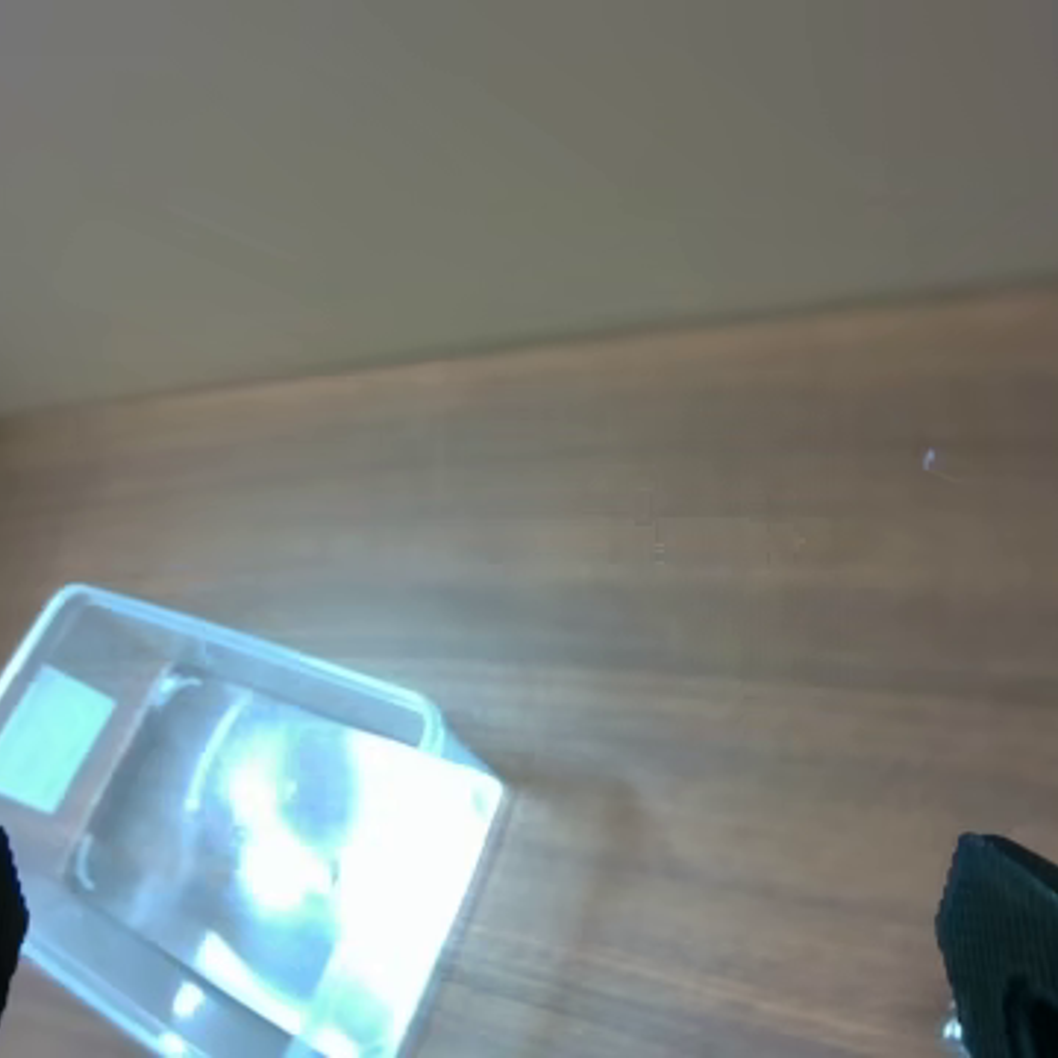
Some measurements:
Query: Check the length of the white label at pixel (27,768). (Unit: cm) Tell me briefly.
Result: Around 8.1 cm long.
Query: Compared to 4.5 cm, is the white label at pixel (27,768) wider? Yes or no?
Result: Yes.
